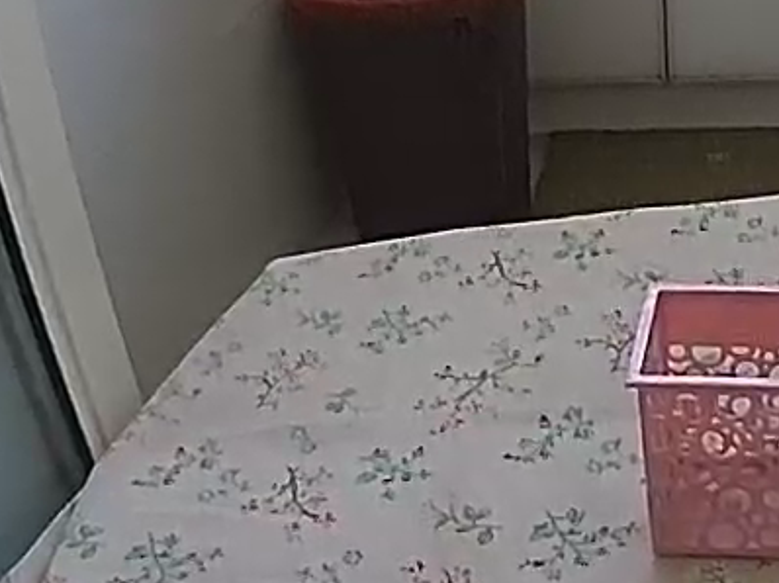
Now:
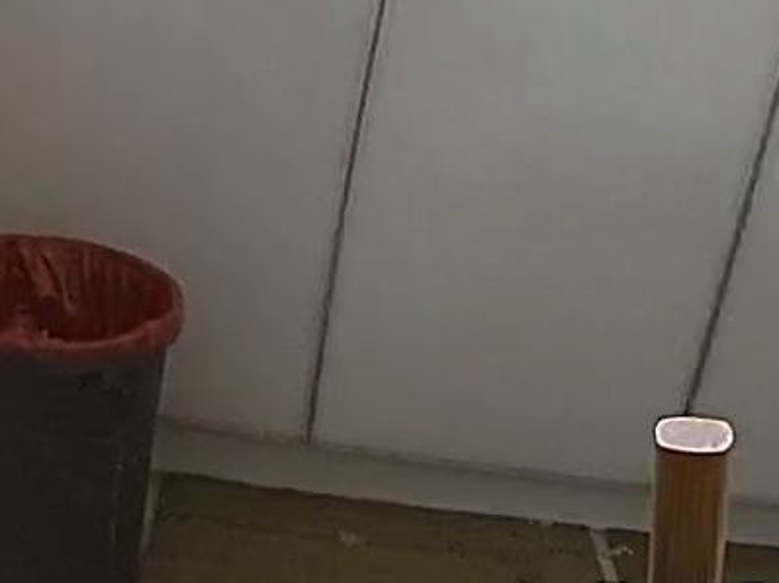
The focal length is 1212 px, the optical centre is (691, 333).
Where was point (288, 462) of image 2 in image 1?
[655, 104]
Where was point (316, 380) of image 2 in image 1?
[665, 26]
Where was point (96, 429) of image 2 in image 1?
[473, 67]
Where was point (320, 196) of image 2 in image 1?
out of view
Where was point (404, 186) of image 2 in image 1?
out of view
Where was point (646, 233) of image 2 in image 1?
out of view
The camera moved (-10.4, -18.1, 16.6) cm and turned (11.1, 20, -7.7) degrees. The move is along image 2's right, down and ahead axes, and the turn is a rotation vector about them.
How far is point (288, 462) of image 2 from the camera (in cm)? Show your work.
Same point in image 1: (655, 104)
Lens distortion: too large to triangulate
Depth ~ 125.8 cm
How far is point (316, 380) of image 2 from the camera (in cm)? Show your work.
Same point in image 1: (665, 26)
Lens distortion: too large to triangulate
Depth ~ 121.8 cm
